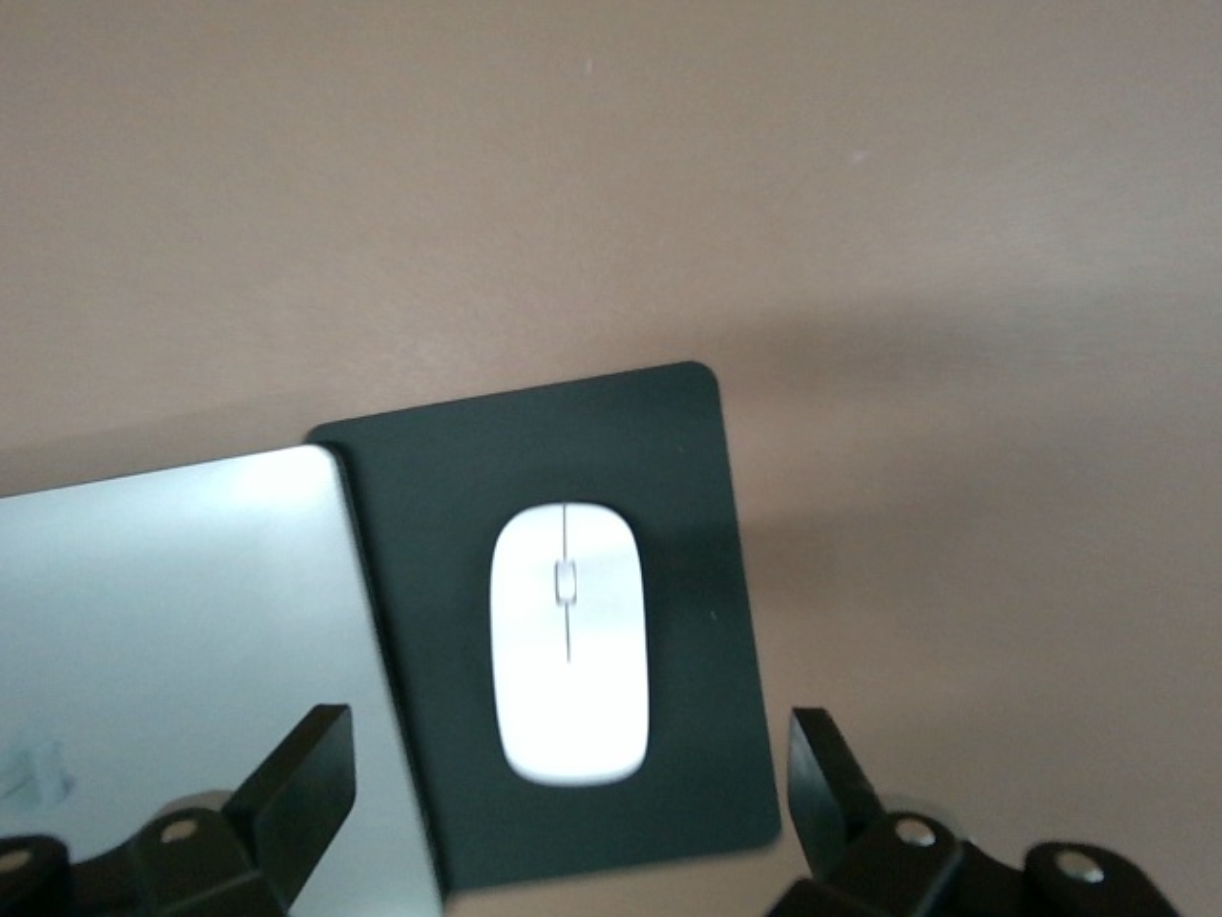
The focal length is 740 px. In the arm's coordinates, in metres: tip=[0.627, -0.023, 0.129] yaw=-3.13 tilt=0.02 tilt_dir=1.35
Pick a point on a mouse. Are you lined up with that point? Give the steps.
Mouse: pixel (568, 642)
Where the gripper would land: (591, 600)
Gap right in the picture ≈ -0.009 m
Gap up in the picture ≈ -0.016 m
Picture right, in the arm's axes = (cos(yaw), sin(yaw)) = (cos(-3.13), sin(-3.13)) = (-1.000, -0.012)
Picture up, in the arm's axes = (-sin(yaw), cos(yaw)) = (0.012, -1.000)
Move = gap right · picture right + gap up · picture up = -0.009 · (-1.000, -0.012) + (-0.016) · (0.012, -1.000) = (0.009, 0.016) m
New position = tip + move = (0.627, -0.023) + (0.009, 0.016) = (0.636, -0.007) m
Distance to move = √(0.009² + 0.016²) = 0.018 m
Lined up (within 0.02 m)? 0.018 < 0.02, so yes
